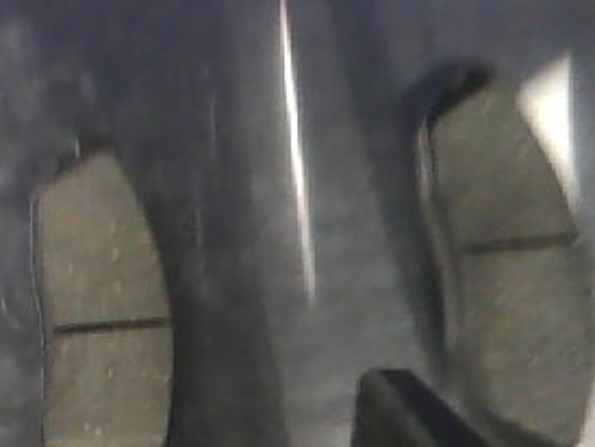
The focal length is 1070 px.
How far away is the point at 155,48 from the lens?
0.996 feet

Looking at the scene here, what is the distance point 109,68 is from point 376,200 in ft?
0.28

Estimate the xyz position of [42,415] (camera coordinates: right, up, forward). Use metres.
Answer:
(-0.065, -0.050, 0.272)

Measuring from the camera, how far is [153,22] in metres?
0.31

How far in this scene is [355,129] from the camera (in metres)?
0.30

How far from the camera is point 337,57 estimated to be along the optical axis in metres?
0.31

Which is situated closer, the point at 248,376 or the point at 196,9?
the point at 248,376

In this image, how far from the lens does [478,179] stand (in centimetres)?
30.1

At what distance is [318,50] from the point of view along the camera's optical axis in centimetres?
31.0

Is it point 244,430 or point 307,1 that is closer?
point 244,430

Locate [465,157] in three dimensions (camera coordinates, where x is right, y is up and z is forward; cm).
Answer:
(4.5, 1.8, 30.2)

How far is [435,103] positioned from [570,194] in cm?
4.4

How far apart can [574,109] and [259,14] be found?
9.4cm

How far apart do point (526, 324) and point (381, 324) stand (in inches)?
1.45

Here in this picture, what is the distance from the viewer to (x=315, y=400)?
0.934ft

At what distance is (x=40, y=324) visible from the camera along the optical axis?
0.28 metres

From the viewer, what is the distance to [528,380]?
0.29 m

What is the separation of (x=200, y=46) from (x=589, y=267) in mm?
121

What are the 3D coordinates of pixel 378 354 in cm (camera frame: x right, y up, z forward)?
(2.1, -3.5, 29.0)

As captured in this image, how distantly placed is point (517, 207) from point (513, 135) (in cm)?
2.0
